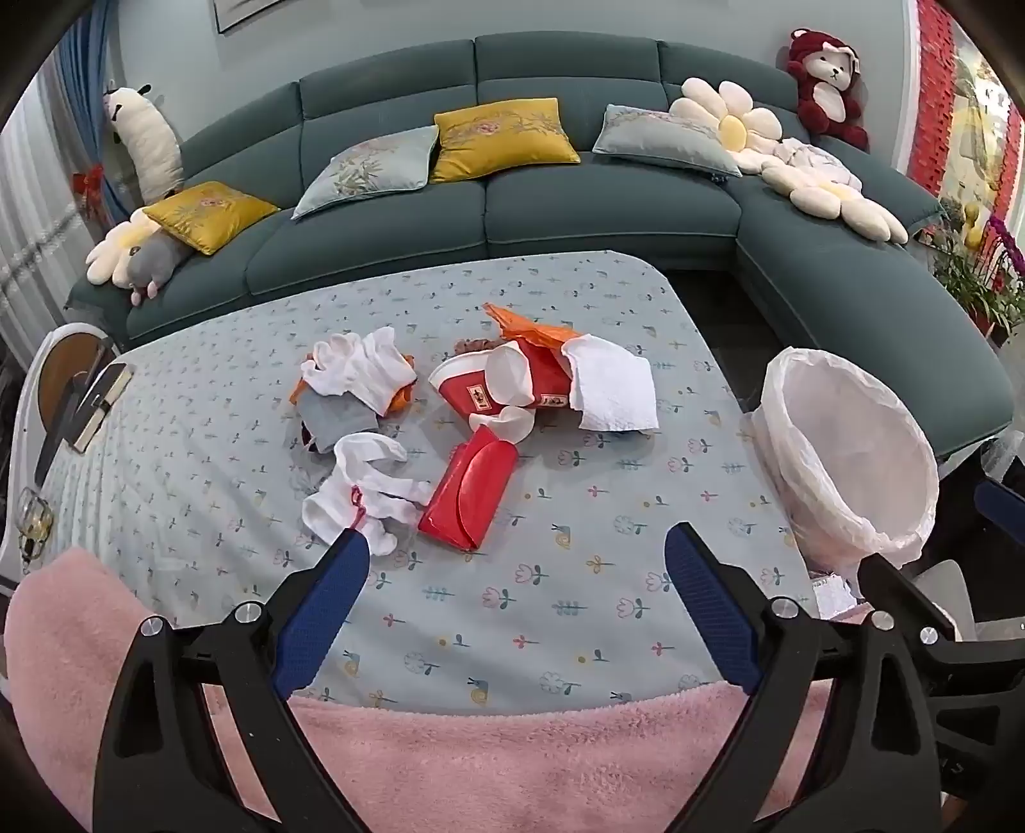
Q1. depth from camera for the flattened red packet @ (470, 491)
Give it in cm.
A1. 29 cm

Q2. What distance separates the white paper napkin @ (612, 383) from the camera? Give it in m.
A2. 0.33 m

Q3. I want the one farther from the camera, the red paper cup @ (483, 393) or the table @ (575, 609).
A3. the red paper cup

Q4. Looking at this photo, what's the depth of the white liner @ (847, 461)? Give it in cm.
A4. 39 cm

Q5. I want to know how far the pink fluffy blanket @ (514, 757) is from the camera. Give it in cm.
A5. 18 cm

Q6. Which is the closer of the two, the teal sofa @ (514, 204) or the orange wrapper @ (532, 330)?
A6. the orange wrapper

